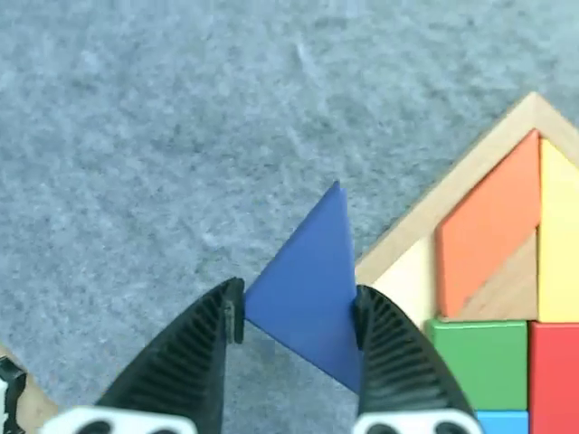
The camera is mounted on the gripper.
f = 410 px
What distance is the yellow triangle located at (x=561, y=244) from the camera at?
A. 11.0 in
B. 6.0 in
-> B.
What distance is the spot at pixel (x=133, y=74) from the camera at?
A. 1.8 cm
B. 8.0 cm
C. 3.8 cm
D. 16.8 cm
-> D.
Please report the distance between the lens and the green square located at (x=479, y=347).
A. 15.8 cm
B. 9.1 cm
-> A.
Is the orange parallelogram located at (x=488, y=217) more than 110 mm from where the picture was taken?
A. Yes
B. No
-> A.
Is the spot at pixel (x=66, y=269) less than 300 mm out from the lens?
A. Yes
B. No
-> A.
